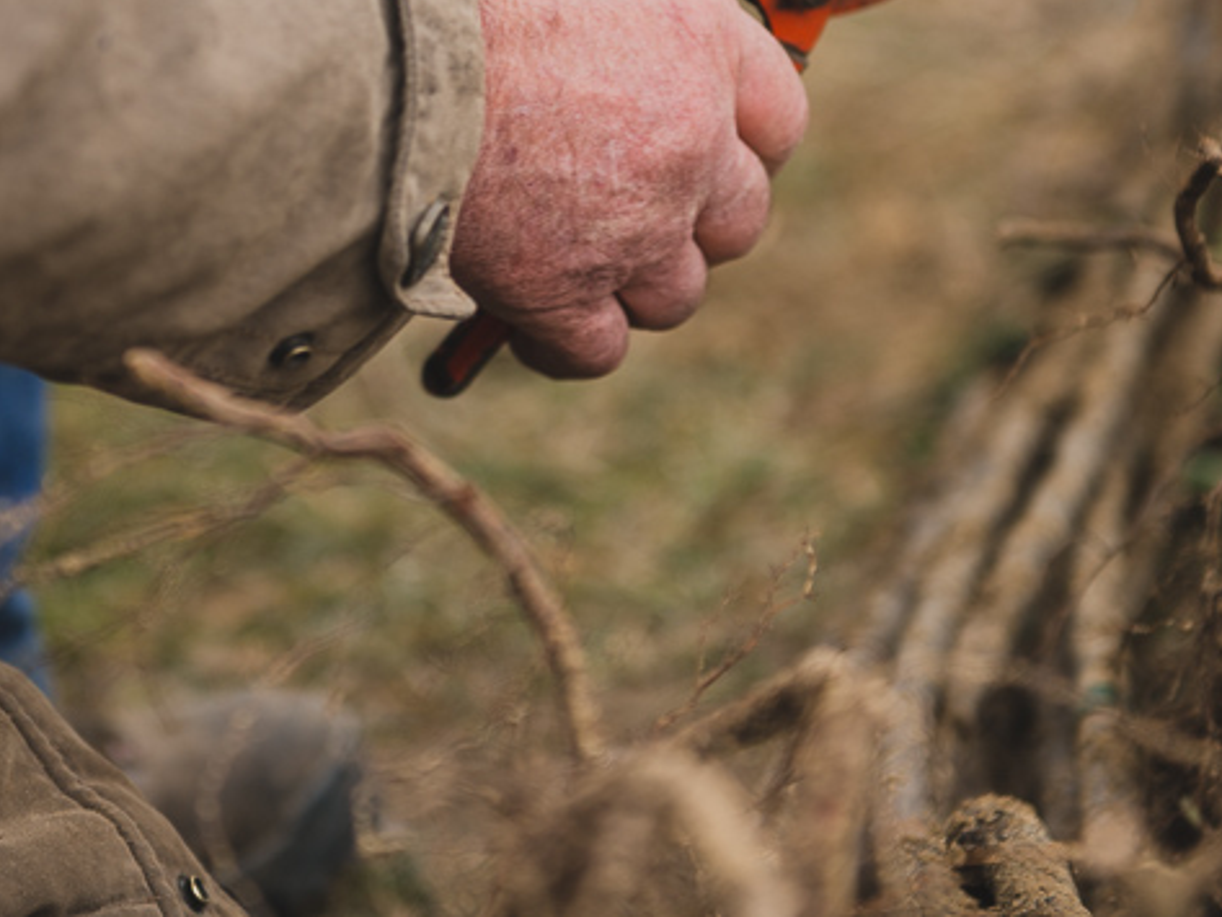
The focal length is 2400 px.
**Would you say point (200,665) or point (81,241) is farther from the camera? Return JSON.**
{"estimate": "point (200,665)"}

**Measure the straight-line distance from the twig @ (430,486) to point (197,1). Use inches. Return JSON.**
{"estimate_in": 4.7}

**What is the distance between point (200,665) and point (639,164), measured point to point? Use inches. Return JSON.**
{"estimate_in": 19.4}

